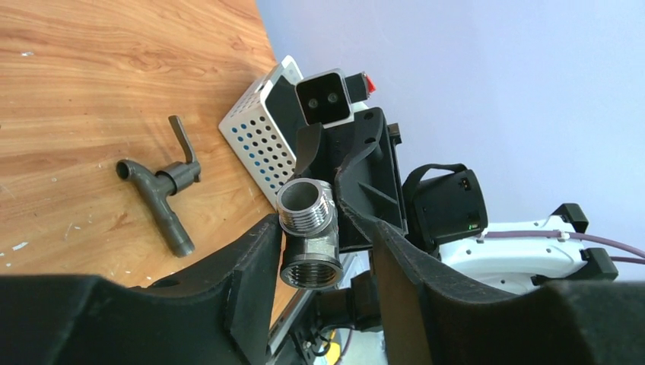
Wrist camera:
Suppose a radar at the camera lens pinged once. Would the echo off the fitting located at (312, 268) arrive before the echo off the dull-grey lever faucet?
yes
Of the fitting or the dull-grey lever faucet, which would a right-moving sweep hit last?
the fitting
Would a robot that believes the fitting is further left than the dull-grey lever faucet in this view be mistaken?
yes
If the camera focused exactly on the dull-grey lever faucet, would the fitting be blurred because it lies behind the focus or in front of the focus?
in front of the focus
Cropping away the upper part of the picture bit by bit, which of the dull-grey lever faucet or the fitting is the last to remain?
the fitting
